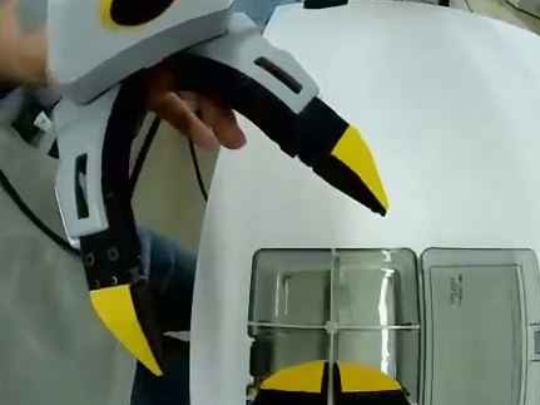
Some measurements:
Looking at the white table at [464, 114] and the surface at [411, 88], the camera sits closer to the white table at [464, 114].
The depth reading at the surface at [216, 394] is 19.0 cm.
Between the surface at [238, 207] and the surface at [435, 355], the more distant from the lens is the surface at [238, 207].
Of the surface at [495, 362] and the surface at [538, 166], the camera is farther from the surface at [538, 166].
